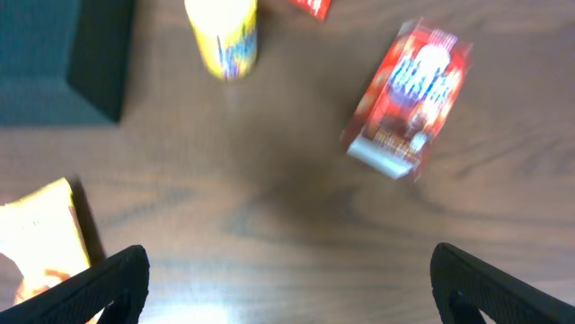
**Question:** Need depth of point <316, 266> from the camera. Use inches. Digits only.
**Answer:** 10.0

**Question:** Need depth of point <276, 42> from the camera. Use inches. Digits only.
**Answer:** 12.6

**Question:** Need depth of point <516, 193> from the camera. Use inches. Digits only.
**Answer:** 11.2

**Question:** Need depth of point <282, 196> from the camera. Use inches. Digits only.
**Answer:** 10.7

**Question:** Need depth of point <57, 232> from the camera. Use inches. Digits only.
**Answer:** 9.0

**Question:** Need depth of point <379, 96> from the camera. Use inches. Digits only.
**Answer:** 10.3

